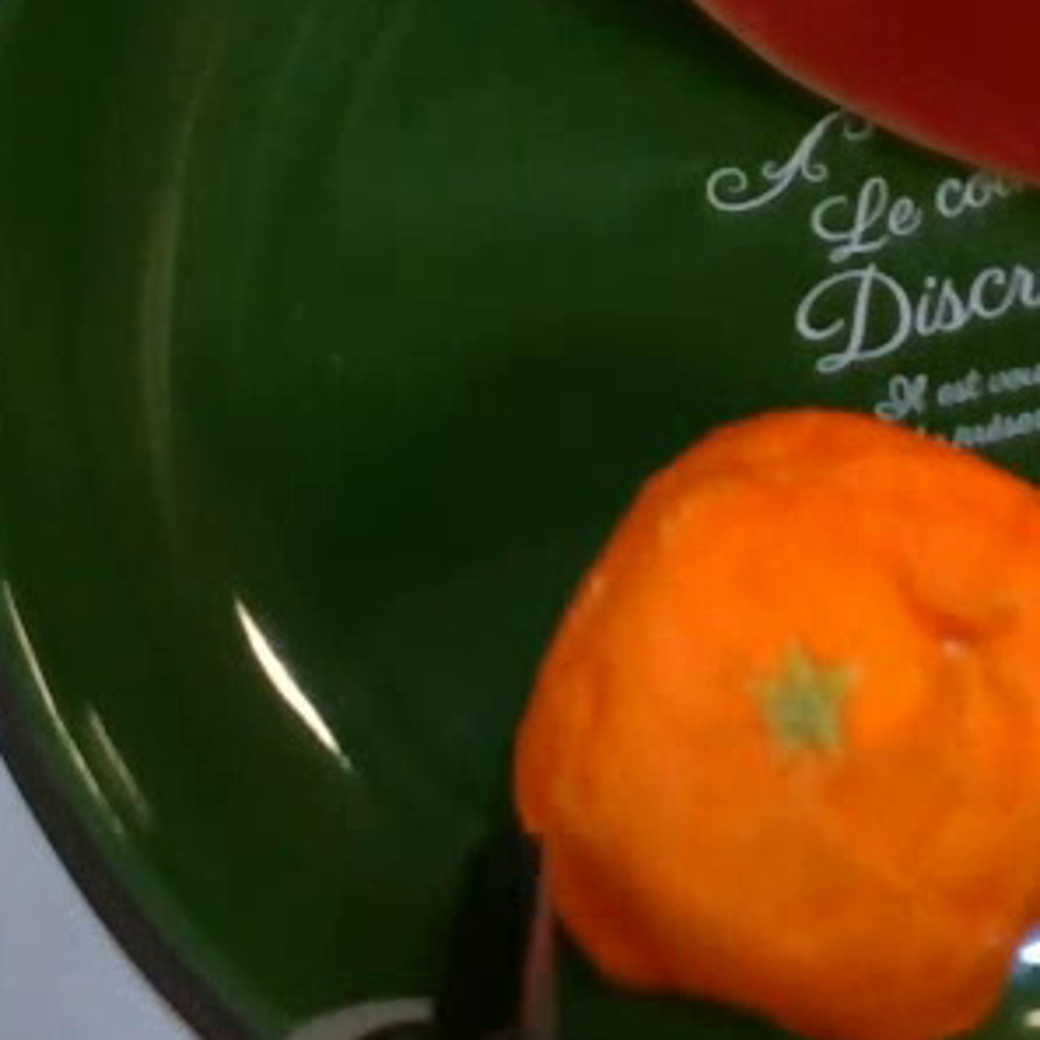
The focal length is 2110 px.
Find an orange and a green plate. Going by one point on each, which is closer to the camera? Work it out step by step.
Orange: at (817, 733), depth: about 19.1 cm
Green plate: at (358, 225), depth: about 25.4 cm
Comparison: 19.1 < 25.4
Answer: orange
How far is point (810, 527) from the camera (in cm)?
19.4
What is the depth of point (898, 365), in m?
0.251
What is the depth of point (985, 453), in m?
0.248
